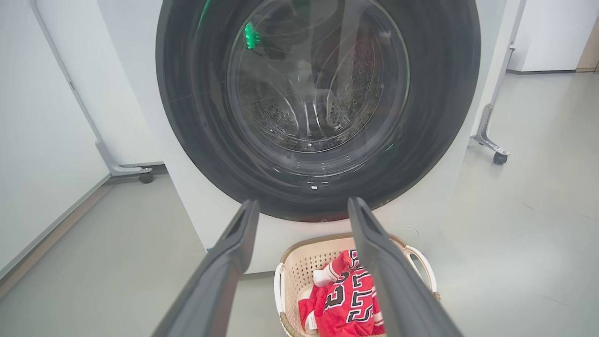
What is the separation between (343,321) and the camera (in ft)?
1.222

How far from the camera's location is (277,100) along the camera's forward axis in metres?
0.402

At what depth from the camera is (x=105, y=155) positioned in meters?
0.912

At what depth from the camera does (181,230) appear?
69.5 cm

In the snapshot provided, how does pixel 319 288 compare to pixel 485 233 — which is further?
pixel 485 233

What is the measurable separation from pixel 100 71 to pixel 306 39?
0.822m

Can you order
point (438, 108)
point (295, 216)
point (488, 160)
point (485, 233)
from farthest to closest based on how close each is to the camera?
point (488, 160)
point (485, 233)
point (295, 216)
point (438, 108)

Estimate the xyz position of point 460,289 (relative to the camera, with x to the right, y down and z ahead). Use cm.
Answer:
(39.7, 27.1, 55.8)

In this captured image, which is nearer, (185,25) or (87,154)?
(185,25)

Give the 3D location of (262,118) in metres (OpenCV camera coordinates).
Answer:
(-0.070, -0.111, 0.408)

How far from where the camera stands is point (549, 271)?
1.975 feet

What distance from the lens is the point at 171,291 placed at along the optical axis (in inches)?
20.92

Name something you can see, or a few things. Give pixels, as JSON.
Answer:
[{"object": "steel drum", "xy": [303, 117]}]

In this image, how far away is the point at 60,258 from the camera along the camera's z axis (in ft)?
1.945

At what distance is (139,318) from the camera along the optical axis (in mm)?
479

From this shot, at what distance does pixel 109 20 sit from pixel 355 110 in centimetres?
38.6

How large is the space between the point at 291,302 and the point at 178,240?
0.407 metres

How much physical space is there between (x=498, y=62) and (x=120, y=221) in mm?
1476
